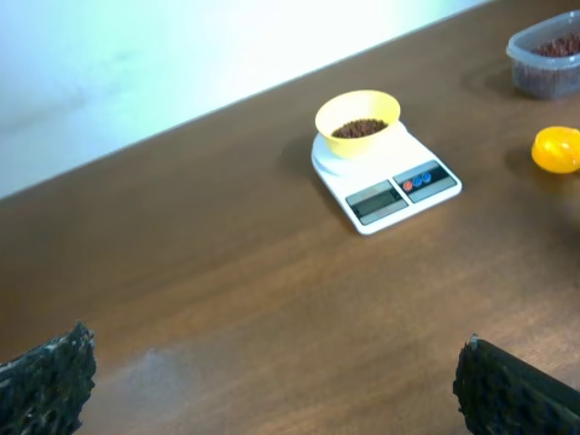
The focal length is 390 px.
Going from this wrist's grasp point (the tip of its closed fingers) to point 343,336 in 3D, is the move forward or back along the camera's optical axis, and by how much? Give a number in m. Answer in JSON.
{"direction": "forward", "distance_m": 0.336}

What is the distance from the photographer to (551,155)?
504mm

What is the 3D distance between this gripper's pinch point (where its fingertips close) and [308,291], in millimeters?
390

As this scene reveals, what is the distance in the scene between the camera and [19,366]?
0.072 m

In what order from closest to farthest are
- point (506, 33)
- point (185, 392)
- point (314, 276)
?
point (185, 392)
point (314, 276)
point (506, 33)

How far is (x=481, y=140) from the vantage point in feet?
1.948

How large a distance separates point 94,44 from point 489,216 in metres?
0.704

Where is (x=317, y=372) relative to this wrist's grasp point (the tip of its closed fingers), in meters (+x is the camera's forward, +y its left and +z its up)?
(0.315, -0.031, -0.129)

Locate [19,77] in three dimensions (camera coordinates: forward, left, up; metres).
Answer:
(0.682, 0.481, 0.248)

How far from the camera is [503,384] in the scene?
82mm

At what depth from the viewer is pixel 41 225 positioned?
2.281 ft

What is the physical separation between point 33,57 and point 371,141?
23.76 inches

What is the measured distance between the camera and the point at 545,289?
0.418 meters

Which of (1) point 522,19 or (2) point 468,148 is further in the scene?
(1) point 522,19

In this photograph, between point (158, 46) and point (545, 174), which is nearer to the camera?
point (545, 174)

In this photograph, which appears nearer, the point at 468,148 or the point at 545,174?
the point at 545,174

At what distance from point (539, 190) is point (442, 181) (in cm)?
11.9

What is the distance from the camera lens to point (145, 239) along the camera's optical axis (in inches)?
23.96

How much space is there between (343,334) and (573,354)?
0.217 m

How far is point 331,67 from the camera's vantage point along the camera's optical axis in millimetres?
854

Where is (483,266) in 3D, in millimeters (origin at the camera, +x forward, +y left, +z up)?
(452, -222, -56)

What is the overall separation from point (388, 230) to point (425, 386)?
201 millimetres

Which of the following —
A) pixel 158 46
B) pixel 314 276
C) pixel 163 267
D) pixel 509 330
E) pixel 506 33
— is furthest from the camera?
pixel 506 33

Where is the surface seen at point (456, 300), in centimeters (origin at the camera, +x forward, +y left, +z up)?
(43.1, -18.2, -9.1)

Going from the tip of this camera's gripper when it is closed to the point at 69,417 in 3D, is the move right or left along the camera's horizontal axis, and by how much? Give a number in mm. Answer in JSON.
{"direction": "left", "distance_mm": 45}

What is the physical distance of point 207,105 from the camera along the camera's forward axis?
838 mm

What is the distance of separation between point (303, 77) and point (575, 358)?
0.693 m
